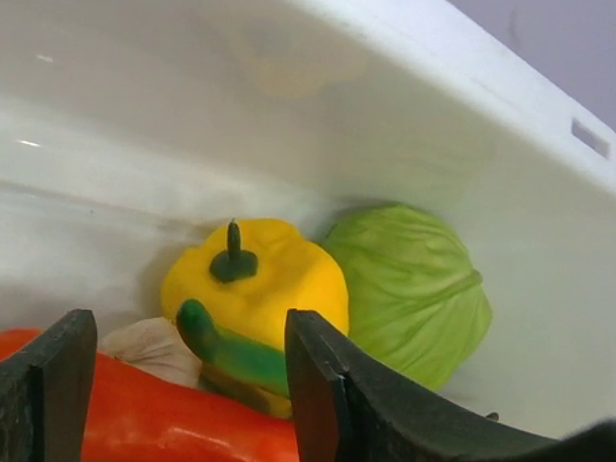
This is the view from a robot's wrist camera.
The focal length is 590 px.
Q: Can you tell how far the surface at (243,86) is from the camera in cm? Round it. Leave out the unit.
A: 18
Q: At what distance from the camera does the surface at (59,454) appear in cm? Round it. Leave out the unit.
A: 10
Q: The surface at (59,454) from the surface at (259,395), distance in cm? Round it. Leave out the unit.
A: 12
Q: What's the depth to the surface at (212,150) in cm? Round it. Leave out the unit.
A: 25
Q: Next: the surface at (259,395) or the surface at (531,38), which is closer to the camera?
A: surface at (259,395)
Q: What's the camera depth reading for the surface at (252,28) in cm? Round it. Leave out the unit.
A: 14
Q: Depth estimate for the surface at (312,97), please. Answer in cm. Round it. Leave out the unit.
A: 18
